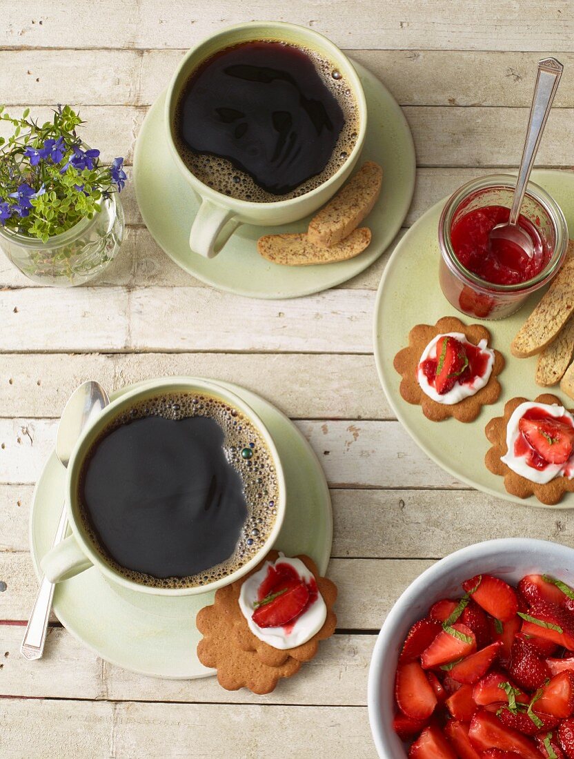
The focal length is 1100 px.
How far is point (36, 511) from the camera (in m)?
0.568
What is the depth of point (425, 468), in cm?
57.0
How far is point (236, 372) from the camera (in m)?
0.582
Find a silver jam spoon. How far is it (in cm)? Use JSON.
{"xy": [65, 447], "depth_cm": 56.3}
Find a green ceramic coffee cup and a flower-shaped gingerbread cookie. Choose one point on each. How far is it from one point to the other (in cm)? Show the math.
Green ceramic coffee cup: at (249, 212), depth ~ 53.4 cm
Flower-shaped gingerbread cookie: at (246, 646), depth ~ 53.7 cm
Offset in the image plane ~ 21.1 cm
Depth offset = 53.7 - 53.4 = 0.3 cm
Distance = sqrt(offset in the image plane**2 + depth offset**2) = sqrt(21.1**2 + 0.3**2) = 21.1 cm
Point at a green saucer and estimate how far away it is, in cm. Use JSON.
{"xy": [160, 616], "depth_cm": 54.9}
